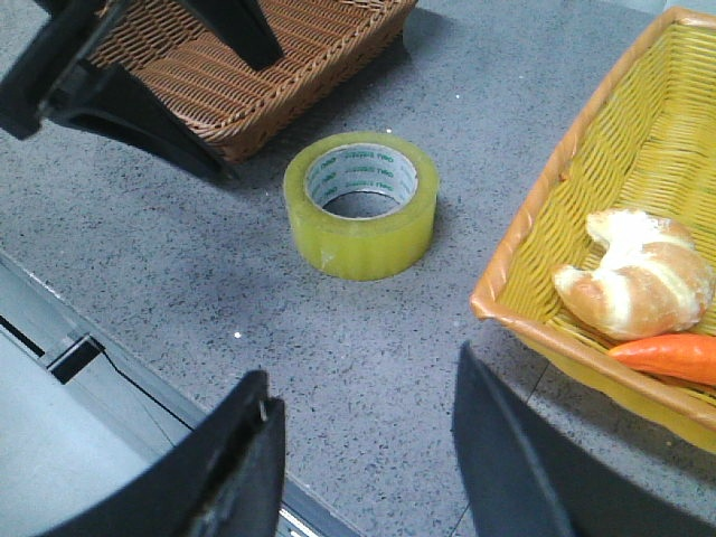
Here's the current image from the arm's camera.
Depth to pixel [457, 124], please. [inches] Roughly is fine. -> 20
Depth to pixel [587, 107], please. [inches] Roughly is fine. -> 16
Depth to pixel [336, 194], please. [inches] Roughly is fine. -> 18
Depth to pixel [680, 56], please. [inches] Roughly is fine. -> 19
